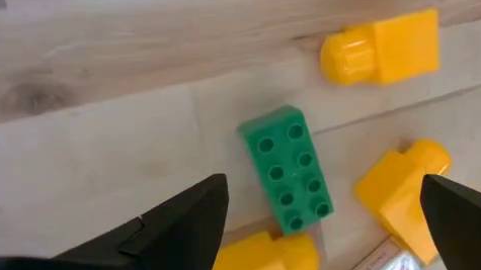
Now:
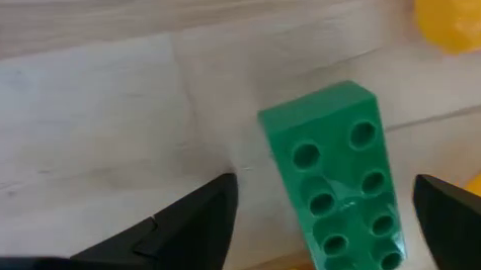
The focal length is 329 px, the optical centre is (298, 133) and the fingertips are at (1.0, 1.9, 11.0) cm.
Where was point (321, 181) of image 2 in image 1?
[275, 159]
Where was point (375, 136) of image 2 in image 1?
[303, 132]
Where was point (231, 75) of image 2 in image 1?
[221, 105]
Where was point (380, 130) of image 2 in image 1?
[306, 129]
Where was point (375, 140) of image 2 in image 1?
[303, 135]
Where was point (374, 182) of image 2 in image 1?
[306, 160]
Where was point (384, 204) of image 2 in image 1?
[313, 173]
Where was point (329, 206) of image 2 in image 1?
[281, 175]
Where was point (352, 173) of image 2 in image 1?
[292, 154]
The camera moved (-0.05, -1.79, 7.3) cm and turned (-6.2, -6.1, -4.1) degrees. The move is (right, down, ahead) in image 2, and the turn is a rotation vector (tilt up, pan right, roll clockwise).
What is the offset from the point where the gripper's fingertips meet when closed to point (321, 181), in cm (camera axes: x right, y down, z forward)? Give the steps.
Same point in image 1: (275, 159)
Lens distortion: small
Corrected for the turn = (275, 159) rotated by (6.2, 6.1, 4.1) degrees = (310, 123)
Shift in y = 123 - 181 = -58 px
Pixels from centre = 123 - 133 = -10 px
Depth = (focal length * move down - pixels from centre * move ahead) / shift = (329 * (-1.79) - (-10) * 7.3) / (-58) = (-588.91 - (-73)) / (-58) = -515.91 / (-58) = 8.9 cm
Right of the camera = (x - centre x) * depth / focal length = (321 - 298) * 8.9 / 329 = 0.6 cm
Down from the camera = (y - centre y) * depth / focal length = (181 - 133) * 8.9 / 329 = 1.3 cm
Offset = (right, down, depth) - fingertips = (0.6, 1.3, 8.9) - (1.0, 1.9, 11.0) = (-0.4, -0.6, -2.1) cm
Between the fingers? maybe
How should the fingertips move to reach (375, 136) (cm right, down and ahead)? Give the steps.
Same point in image 1: (303, 132)
Lens distortion: small
Corrected for the turn = (303, 132) rotated by (6.2, 6.1, 4.1) degrees = (340, 98)
Shift in y = 98 - 136 = -38 px
Pixels from centre = 98 - 133 = -35 px
Depth = (focal length * move down - pixels from centre * move ahead) / shift = (329 * (-1.79) - (-35) * 7.3) / (-38) = (-588.91 - (-255.5)) / (-38) = -333.41 / (-38) = 8.8 cm
Right of the camera = (x - centre x) * depth / focal length = (375 - 298) * 8.8 / 329 = 2.1 cm
Down from the camera = (y - centre y) * depth / focal length = (136 - 133) * 8.8 / 329 = 0.1 cm
Offset = (right, down, depth) - fingertips = (2.1, 0.1, 8.8) - (1.0, 1.9, 11.0) = (1.1, -1.8, -2.2) cm
Between the fingers? no
